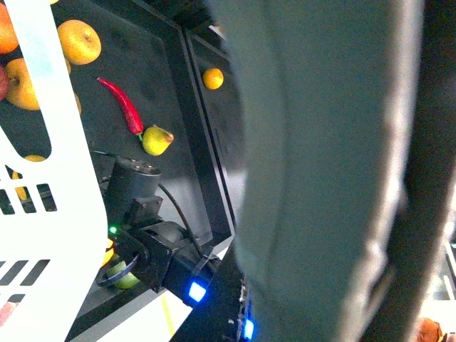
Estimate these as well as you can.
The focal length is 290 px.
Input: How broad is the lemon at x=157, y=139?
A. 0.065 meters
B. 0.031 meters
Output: A
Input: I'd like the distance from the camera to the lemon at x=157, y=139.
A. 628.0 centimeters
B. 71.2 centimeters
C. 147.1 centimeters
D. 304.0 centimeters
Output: B
